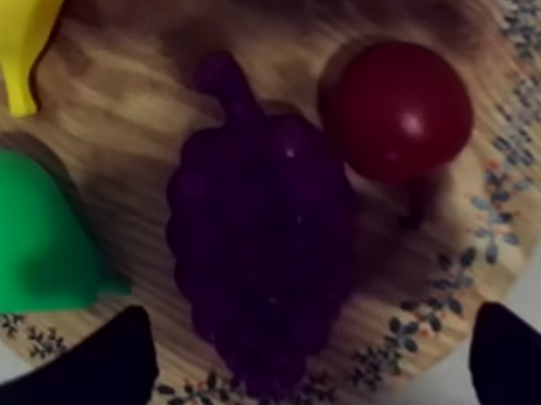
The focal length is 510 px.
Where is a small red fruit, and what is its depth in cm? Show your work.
Location: (397, 109)
Edges: (349, 61), (445, 165)
Span in the image = √((445 − 349)² + (165 − 61)²) = 142 px
Actual span ≈ 4.4 cm
Depth = focal length × actual span / span in the image = 510 × 4.4 / 142 = 15.8 cm
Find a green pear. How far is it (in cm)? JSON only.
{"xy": [1, 232], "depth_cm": 14.5}
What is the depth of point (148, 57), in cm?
17.9
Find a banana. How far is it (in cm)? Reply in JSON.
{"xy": [25, 21], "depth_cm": 14.9}
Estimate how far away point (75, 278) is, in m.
0.171
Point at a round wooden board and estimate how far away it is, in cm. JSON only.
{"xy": [532, 137], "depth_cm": 18.1}
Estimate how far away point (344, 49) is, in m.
0.178
